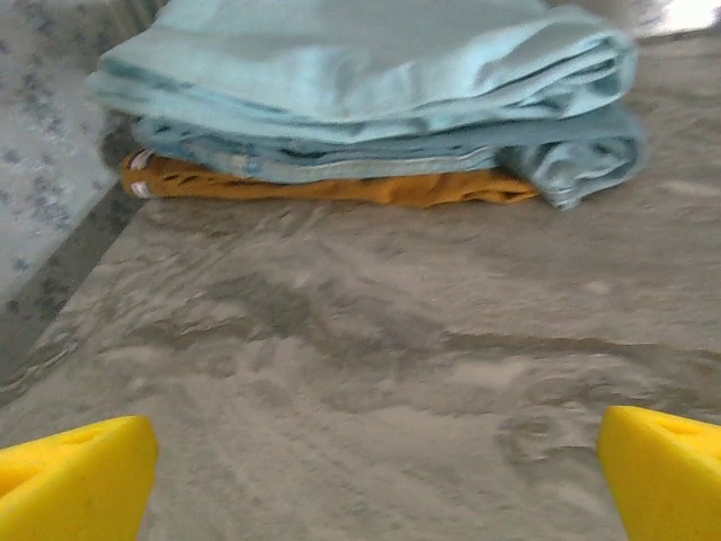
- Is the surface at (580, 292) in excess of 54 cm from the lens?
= no
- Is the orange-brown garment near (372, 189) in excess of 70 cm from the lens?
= no
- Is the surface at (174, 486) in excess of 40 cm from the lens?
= no
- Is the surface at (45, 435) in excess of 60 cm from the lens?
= no
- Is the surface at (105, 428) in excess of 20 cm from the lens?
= no
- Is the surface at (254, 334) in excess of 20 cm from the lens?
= yes
